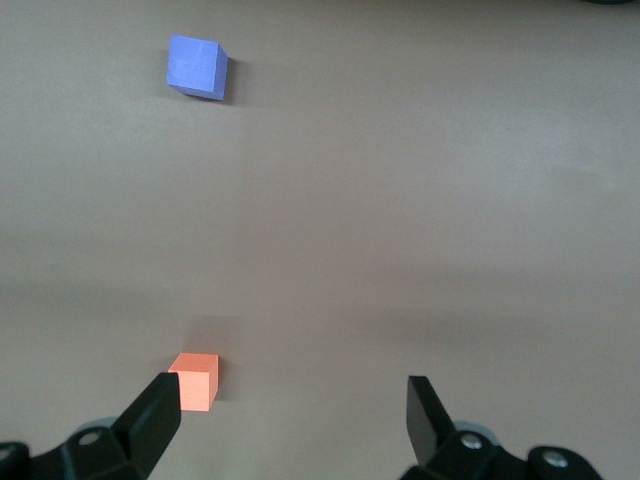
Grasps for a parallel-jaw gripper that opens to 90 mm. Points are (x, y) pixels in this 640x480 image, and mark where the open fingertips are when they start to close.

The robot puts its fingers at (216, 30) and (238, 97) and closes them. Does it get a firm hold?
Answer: No

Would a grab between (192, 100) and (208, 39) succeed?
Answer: Yes

